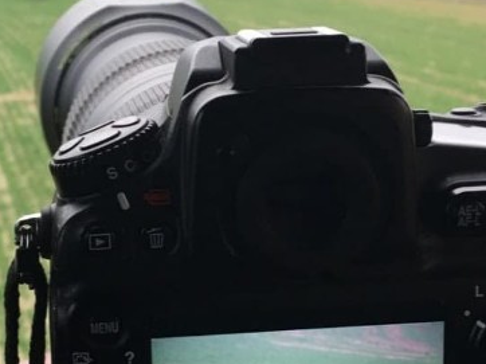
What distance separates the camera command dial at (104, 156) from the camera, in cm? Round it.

36 centimeters.

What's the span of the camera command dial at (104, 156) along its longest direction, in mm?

26 millimeters.

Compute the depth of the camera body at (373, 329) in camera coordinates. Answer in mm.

363 millimeters.

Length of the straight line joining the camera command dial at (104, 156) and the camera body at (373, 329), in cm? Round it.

7 centimeters.

